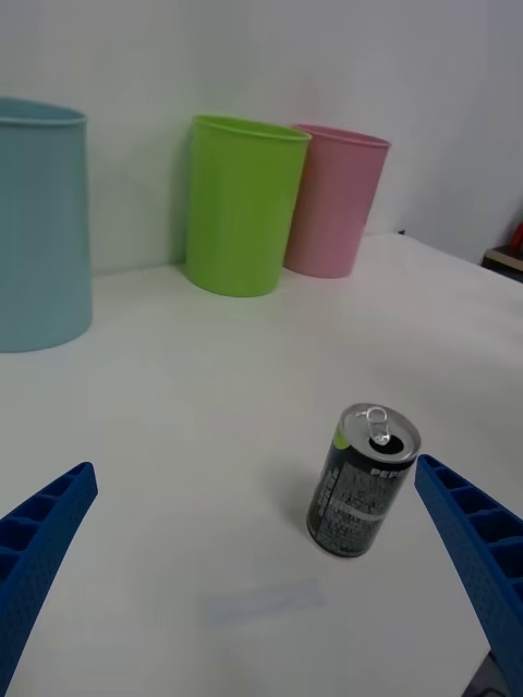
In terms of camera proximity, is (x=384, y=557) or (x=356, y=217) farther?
(x=356, y=217)

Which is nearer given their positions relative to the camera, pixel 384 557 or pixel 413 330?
pixel 384 557

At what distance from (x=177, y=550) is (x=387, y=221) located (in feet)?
3.066

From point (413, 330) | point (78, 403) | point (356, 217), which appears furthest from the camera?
point (356, 217)

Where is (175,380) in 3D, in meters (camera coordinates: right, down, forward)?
(-0.087, 0.031, 0.445)

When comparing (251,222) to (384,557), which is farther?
(251,222)

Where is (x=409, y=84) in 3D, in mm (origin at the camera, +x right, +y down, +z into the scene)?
(289, -518, 824)

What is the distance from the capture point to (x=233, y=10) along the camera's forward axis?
552mm

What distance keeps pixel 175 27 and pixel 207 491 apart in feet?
1.791

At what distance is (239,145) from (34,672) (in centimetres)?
52.4

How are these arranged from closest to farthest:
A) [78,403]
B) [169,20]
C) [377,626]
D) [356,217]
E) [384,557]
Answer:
[377,626] < [384,557] < [78,403] < [169,20] < [356,217]

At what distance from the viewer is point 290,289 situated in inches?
27.06

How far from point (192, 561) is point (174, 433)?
0.121m

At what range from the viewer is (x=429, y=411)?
46.7 cm

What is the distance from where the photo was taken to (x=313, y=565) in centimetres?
29.3

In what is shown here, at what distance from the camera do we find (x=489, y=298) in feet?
2.593

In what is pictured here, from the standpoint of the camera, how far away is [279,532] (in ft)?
1.026

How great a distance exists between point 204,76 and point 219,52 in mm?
36

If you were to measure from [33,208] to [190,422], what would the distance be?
236 mm

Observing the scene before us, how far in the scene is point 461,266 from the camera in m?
0.934

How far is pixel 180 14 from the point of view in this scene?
519 millimetres

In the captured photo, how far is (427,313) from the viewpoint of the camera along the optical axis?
68.9cm

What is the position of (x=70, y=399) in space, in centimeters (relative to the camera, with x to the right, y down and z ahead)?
(-17.7, 4.5, 39.7)
